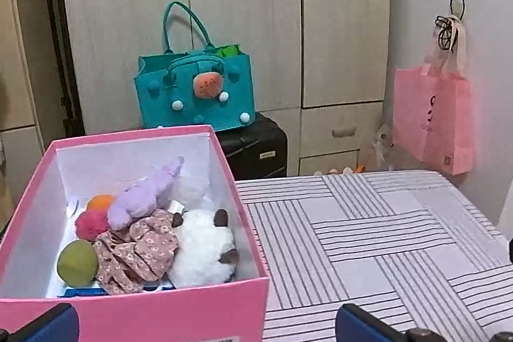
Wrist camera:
The estimated width of the green ball is 40 mm.
The depth of the white plush near [203, 250] is 359 mm.
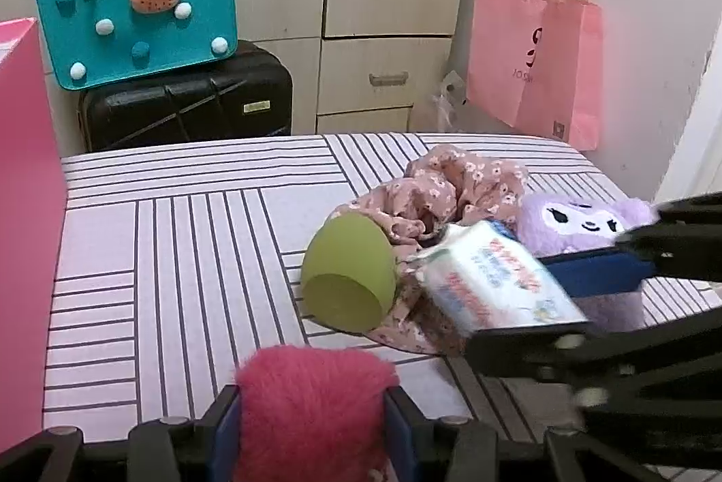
The depth of the teal felt bag is 613 mm.
